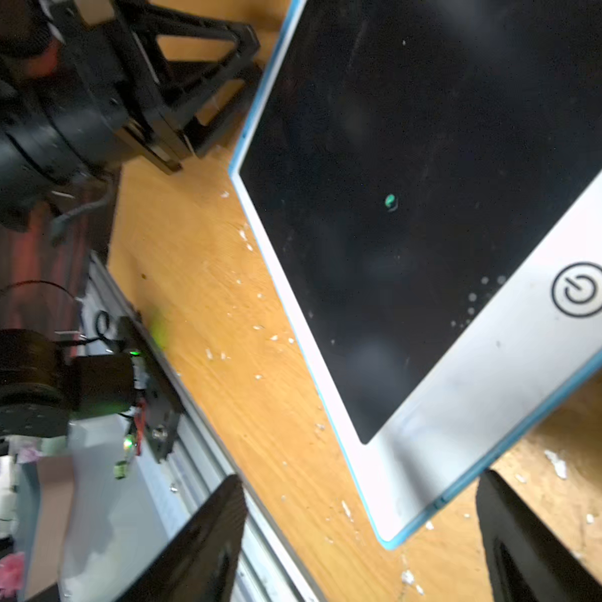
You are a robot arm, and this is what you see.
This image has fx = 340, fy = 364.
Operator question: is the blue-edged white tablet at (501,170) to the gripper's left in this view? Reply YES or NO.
NO
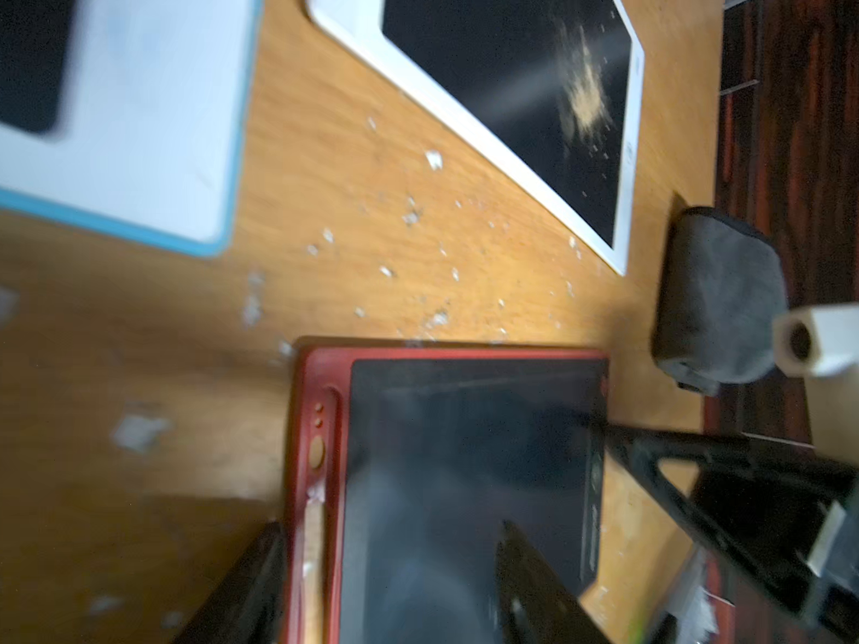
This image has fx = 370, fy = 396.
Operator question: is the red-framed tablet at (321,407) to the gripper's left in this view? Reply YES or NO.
YES
